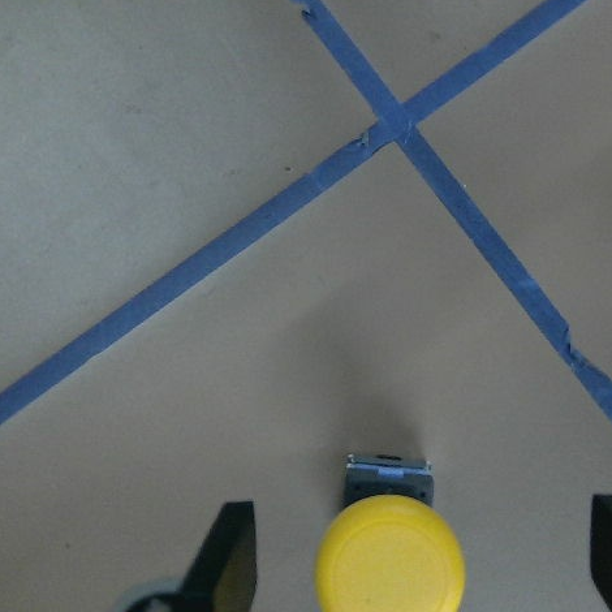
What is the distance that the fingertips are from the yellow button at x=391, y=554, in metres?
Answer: 0.014 m.
